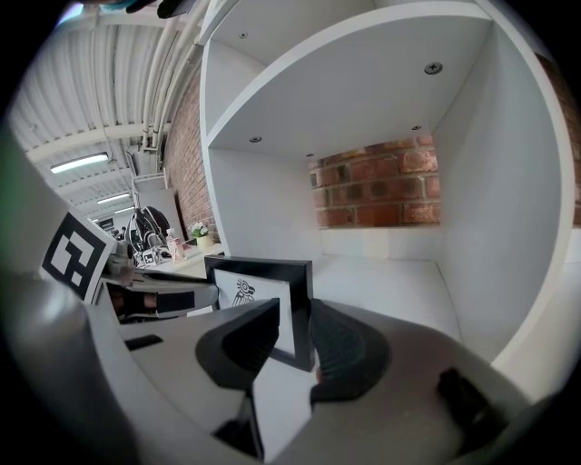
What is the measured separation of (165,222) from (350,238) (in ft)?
3.94

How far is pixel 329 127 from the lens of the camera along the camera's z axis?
0.472ft

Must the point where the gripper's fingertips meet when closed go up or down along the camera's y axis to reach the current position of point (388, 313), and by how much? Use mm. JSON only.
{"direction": "down", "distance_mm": 48}

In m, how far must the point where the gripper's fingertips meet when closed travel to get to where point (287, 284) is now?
0.009

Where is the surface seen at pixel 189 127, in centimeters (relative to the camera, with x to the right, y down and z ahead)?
(-96.4, -95.0, 90.6)

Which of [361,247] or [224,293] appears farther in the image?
[361,247]

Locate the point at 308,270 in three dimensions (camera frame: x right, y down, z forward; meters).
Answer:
(0.012, 0.033, 0.109)

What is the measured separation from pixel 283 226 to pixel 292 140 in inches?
5.38

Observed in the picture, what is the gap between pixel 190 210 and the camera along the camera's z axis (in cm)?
125.0

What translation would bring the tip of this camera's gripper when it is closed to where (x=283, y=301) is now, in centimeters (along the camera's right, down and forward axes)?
(-0.2, 1.0, 0.7)

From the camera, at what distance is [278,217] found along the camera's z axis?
0.23m

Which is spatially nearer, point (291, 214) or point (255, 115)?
point (255, 115)

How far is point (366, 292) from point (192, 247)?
1104 mm

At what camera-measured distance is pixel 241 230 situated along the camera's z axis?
6.91 inches

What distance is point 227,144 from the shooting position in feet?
0.46

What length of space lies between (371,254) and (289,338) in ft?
0.78

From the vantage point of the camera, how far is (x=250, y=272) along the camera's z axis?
129 mm

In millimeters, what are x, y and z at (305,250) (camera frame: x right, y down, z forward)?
(25, 42, 286)

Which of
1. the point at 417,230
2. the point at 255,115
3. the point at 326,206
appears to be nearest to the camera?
the point at 255,115

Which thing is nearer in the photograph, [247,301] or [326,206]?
[247,301]

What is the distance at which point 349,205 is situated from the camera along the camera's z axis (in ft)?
1.16

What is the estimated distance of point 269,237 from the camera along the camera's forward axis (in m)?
0.21

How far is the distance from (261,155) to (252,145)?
1.48 inches

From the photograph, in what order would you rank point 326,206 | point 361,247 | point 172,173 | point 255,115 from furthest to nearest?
1. point 172,173
2. point 326,206
3. point 361,247
4. point 255,115

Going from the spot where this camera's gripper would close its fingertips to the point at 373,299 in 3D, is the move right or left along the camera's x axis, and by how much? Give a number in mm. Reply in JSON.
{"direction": "right", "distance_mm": 117}

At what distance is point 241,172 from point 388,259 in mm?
308

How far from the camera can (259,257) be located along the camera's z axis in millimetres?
196
